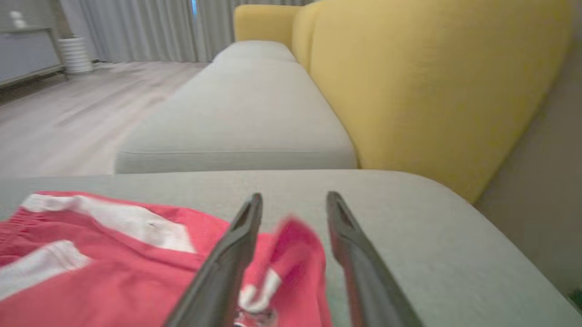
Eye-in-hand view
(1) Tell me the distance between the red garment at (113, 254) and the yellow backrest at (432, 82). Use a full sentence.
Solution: As the crow flies, the red garment at (113, 254) to the yellow backrest at (432, 82) is 50.2 cm.
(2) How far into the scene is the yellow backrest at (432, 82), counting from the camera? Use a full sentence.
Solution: The estimated depth of the yellow backrest at (432, 82) from the camera is 38.3 cm.
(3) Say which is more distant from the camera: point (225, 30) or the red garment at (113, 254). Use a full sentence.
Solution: Of point (225, 30) and the red garment at (113, 254), the one with the larger depth is point (225, 30).
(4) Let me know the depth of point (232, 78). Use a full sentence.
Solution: The distance from the camera to point (232, 78) is 84.0 cm.
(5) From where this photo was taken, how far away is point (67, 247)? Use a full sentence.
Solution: Looking through the camera, point (67, 247) is about 18.3 cm away.
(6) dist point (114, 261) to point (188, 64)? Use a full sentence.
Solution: From point (114, 261) to point (188, 64) it is 335.9 cm.
